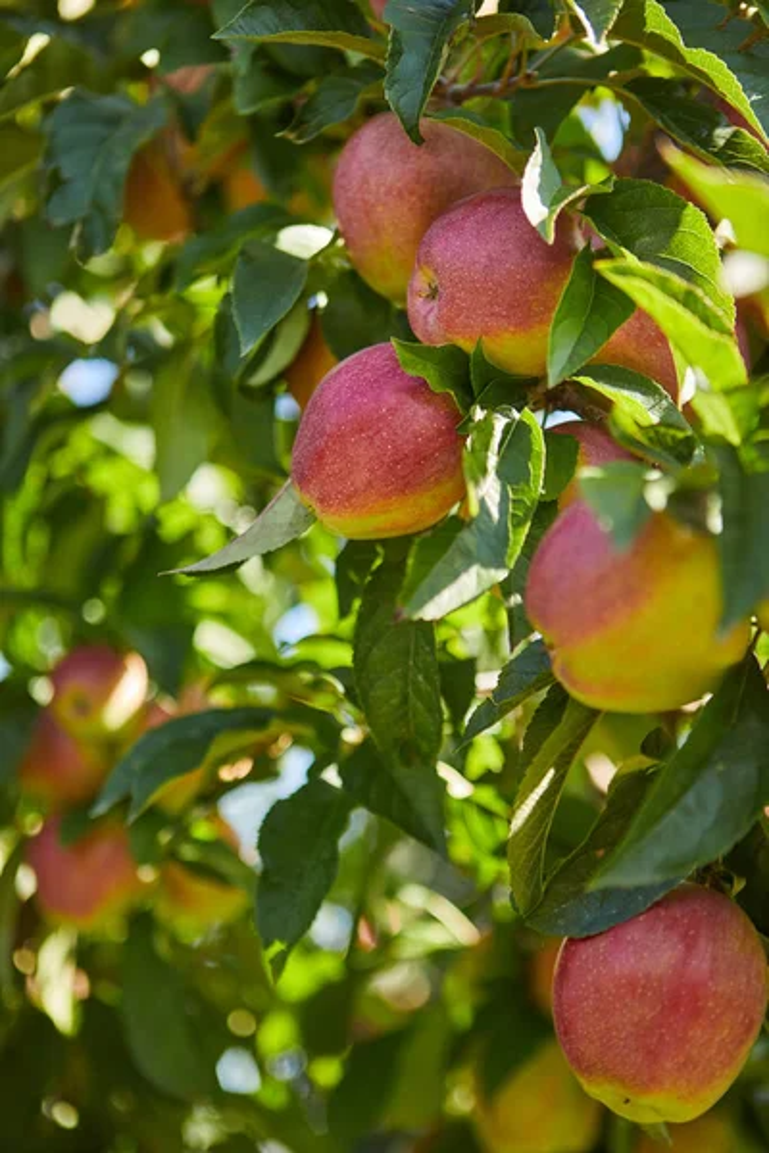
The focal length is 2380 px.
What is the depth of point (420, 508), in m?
0.905
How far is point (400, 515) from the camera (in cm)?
90.8
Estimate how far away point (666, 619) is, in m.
0.763
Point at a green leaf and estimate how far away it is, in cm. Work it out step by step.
Pixel: (543, 800)
Edges: (516, 907), (571, 700)
Size in the image = sqrt((571 - 516)**2 + (907 - 700)**2) = 214 px
Actual size ~ 8.0 cm
Depth = focal length * actual size / size in the image = 2380 * 8.0 / 214 = 89.0 cm
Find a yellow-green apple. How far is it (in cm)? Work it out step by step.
Pixel: (631, 612)
Edges: (541, 544), (719, 677)
Size in the image = sqrt((719 - 541)**2 + (677 - 544)**2) = 222 px
Actual size ~ 7.2 cm
Depth = focal length * actual size / size in the image = 2380 * 7.2 / 222 = 77.2 cm
